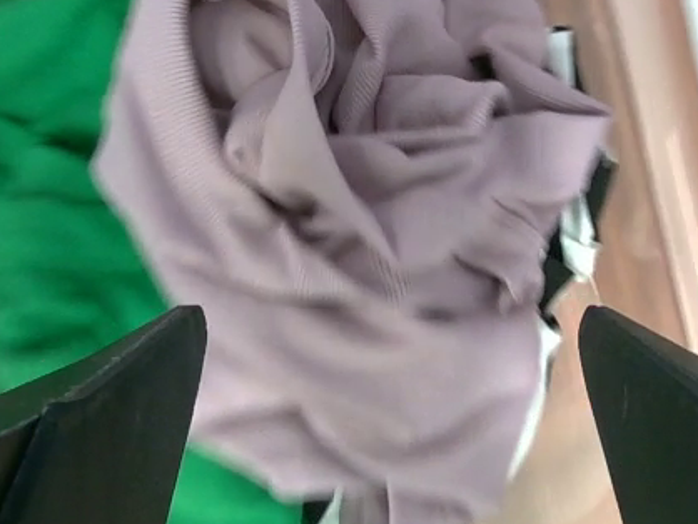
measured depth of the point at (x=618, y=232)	28.0 cm
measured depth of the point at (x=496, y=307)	23.0 cm
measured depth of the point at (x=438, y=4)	23.6 cm
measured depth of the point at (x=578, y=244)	28.3 cm
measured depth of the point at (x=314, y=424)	22.8 cm
